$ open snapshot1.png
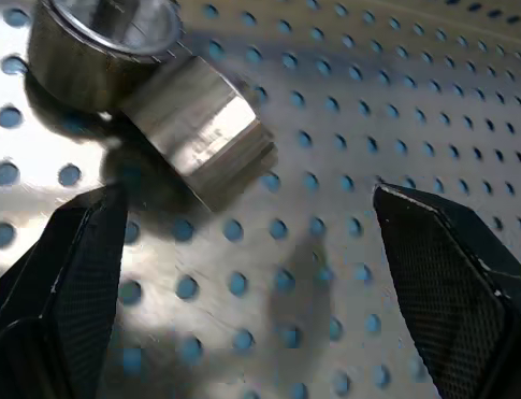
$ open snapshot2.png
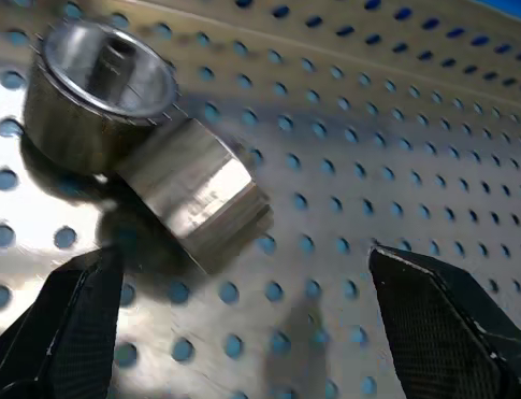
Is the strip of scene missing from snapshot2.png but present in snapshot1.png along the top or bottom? bottom
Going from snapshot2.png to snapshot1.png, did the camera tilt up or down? down
